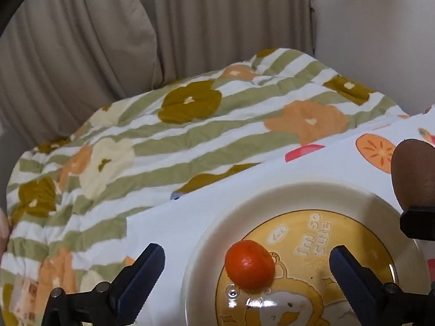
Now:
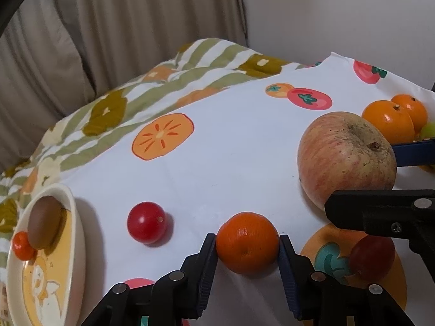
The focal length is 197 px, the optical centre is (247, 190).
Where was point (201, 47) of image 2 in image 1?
[285, 57]
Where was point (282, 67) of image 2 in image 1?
[370, 95]
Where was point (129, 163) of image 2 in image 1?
[375, 172]
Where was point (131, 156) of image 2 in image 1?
[370, 165]
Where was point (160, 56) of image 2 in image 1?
[234, 56]
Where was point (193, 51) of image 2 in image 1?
[276, 59]
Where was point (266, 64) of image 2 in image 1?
[353, 88]
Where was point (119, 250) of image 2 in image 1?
hidden
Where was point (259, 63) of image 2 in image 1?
[345, 85]
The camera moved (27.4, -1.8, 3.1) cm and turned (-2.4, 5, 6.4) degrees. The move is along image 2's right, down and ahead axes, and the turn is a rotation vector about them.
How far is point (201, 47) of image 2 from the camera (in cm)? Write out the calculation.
In image 1: (285, 57)
Lens distortion: too large to triangulate
Estimated depth ≈ 77.7 cm
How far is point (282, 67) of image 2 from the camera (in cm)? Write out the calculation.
In image 1: (370, 95)
Lens distortion: too large to triangulate
Estimated depth ≈ 61.5 cm
